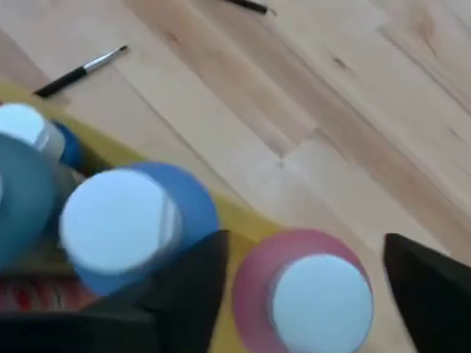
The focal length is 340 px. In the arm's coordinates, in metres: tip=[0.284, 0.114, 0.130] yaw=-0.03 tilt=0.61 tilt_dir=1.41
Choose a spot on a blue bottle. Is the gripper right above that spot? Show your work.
Blue bottle: at (137, 228)
Going straight down, the gripper lands at: (272, 260)
Offset right in the image ≈ -0.049 m
Offset up in the image ≈ 0.002 m
Image right, in the arm's axes = (cos(yaw), sin(yaw)) = (cos(-0.03), sin(-0.03)) = (1.000, -0.030)
Image up, in the arm's axes = (-sin(yaw), cos(yaw)) = (0.030, 1.000)
Move = offset right · image right + offset up · image up = -0.049 · (1.000, -0.030) + 0.002 · (0.030, 1.000) = (-0.049, 0.003) m
Target = tip + move = (0.284, 0.114) + (-0.049, 0.003) = (0.235, 0.117) m
Length of the move = √((-0.049)² + 0.003²) = 0.049 m
Lined up (within 0.02 m)? 0.049 ≥ 0.02, so no
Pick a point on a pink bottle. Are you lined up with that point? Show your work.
Pink bottle: at (306, 300)
Going straight down, the gripper lands at: (272, 260)
Offset right in the image ≈ -0.005 m, after correcting for the viewing angle (in raw pixels, the point is right of the landing spot)
Offset up in the image ≈ -0.016 m
Image right, in the arm's axes = (cos(yaw), sin(yaw)) = (cos(-0.03), sin(-0.03)) = (1.000, -0.030)
Image up, in the arm's axes = (-sin(yaw), cos(yaw)) = (0.030, 1.000)
Move = offset right · image right + offset up · image up = -0.005 · (1.000, -0.030) + (-0.016) · (0.030, 1.000) = (-0.005, -0.016) m
Target = tip + move = (0.284, 0.114) + (-0.005, -0.016) = (0.279, 0.098) m
Length of the move = √((-0.005)² + (-0.016)²) = 0.017 m
Lined up (within 0.02 m)? 0.017 < 0.02, so yes
